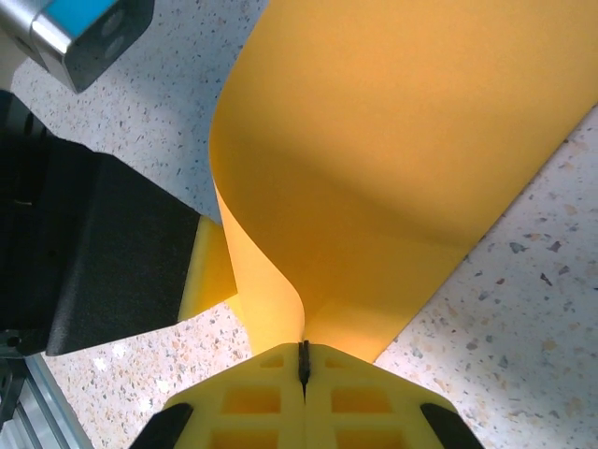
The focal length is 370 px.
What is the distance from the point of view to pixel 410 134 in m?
0.130

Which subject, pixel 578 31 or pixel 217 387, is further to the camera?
pixel 578 31

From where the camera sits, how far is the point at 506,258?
0.115 meters

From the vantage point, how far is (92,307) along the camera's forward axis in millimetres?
104

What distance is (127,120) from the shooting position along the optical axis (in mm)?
238

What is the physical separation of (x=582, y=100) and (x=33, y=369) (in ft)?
1.245

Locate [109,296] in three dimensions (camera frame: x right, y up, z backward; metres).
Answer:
(-0.056, -0.020, -0.106)

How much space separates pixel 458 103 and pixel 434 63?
17 mm

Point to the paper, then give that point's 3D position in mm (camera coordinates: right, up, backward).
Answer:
(392, 140), at (34, 32, -133)

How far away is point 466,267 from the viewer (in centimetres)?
12.1

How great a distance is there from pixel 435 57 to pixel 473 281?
7.8 centimetres

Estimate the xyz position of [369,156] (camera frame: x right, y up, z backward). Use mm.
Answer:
(26, 27, -136)

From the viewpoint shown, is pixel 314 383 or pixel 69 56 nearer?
pixel 314 383

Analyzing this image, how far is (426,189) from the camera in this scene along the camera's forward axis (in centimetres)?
12.6

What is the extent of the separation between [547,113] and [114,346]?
0.252 m

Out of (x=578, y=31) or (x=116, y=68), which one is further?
(x=116, y=68)

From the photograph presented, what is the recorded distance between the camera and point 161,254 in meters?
0.113

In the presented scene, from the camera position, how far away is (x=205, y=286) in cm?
12.1
